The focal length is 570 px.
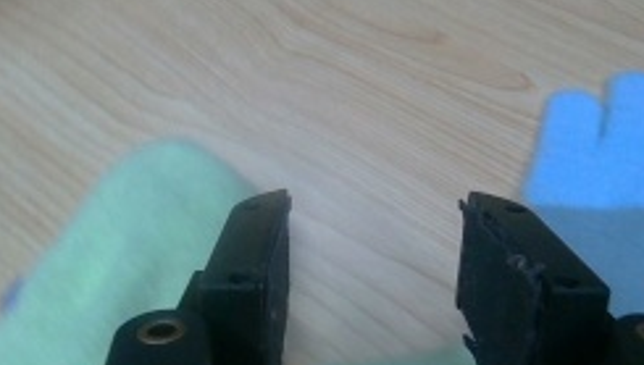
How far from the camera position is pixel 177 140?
221 millimetres

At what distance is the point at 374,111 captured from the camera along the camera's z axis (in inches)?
8.96

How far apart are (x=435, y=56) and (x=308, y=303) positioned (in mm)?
122

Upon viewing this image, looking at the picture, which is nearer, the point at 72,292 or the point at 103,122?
the point at 72,292

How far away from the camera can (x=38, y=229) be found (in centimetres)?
20.0

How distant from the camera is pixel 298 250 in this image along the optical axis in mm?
194

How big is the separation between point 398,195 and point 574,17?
125mm

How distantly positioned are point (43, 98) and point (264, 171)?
9.9 centimetres

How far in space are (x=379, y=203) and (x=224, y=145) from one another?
0.063 meters

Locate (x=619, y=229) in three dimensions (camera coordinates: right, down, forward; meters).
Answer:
(0.095, 0.015, 0.182)

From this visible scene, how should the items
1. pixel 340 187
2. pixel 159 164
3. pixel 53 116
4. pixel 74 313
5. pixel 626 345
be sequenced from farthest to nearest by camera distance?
pixel 53 116
pixel 340 187
pixel 159 164
pixel 74 313
pixel 626 345

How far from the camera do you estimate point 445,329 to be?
0.583 ft

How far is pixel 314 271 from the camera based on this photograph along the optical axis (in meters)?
0.189

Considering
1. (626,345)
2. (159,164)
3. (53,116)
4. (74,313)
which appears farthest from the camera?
(53,116)

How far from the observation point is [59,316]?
0.537 feet

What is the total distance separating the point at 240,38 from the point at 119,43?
0.173 ft

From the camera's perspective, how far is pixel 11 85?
23.8 centimetres

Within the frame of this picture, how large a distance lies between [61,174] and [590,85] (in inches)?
8.27

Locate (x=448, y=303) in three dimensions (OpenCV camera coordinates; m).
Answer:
(0.041, 0.039, 0.182)

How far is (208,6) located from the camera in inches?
10.37

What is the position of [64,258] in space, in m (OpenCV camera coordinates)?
(-0.079, 0.023, 0.173)

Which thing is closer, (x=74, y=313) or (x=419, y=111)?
(x=74, y=313)

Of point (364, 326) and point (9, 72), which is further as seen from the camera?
point (9, 72)
